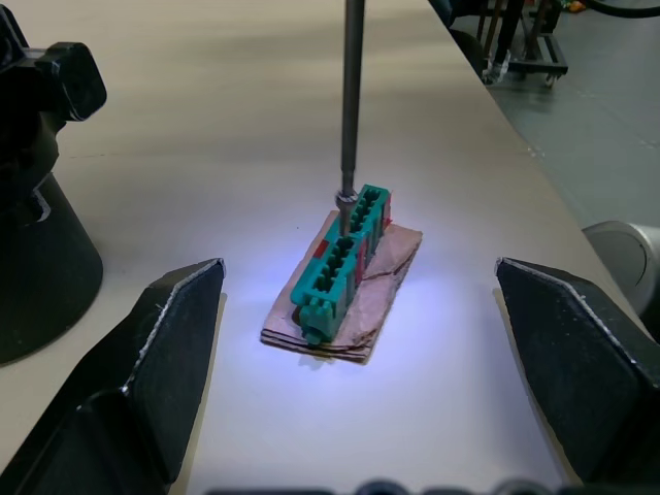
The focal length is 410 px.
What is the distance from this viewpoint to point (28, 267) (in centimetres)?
8.8

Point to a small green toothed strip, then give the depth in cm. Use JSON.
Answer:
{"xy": [340, 263], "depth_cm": 9.9}

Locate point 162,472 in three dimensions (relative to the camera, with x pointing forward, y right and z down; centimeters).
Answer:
(6.6, -2.7, 3.8)

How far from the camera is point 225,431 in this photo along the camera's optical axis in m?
0.084

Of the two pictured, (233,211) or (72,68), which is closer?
(72,68)

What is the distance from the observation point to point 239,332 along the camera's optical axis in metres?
0.101

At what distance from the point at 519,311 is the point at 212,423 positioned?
0.232 ft

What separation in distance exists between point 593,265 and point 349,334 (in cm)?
7.4

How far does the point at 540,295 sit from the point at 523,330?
1.3 cm

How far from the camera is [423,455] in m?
0.080

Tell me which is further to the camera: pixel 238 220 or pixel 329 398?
pixel 238 220

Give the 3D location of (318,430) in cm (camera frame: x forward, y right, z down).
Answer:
(8.5, -0.2, 3.9)

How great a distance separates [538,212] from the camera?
0.130m

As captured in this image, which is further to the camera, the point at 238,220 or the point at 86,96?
the point at 238,220

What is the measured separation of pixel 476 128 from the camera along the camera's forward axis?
171mm

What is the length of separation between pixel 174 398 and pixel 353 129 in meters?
0.059

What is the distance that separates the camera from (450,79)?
0.679 feet

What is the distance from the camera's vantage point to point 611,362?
6.3 centimetres
